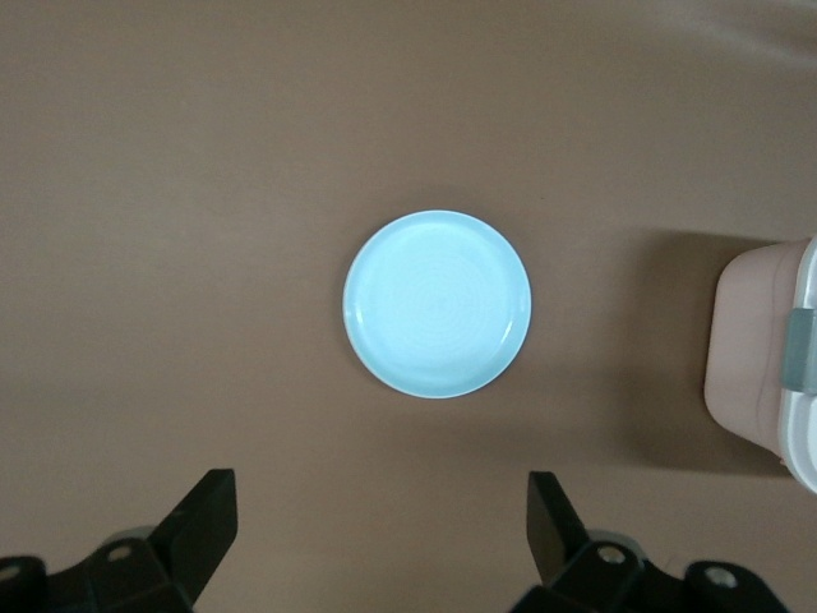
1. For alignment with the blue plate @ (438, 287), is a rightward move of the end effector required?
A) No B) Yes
B)
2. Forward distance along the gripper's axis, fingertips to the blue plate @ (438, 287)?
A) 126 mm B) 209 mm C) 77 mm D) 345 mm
D)
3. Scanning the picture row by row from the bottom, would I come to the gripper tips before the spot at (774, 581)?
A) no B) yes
A)
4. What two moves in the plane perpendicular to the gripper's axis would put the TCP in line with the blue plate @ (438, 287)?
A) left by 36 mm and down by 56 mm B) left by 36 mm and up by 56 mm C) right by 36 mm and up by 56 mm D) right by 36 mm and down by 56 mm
C)
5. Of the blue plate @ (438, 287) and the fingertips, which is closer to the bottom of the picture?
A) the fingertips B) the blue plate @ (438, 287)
A)
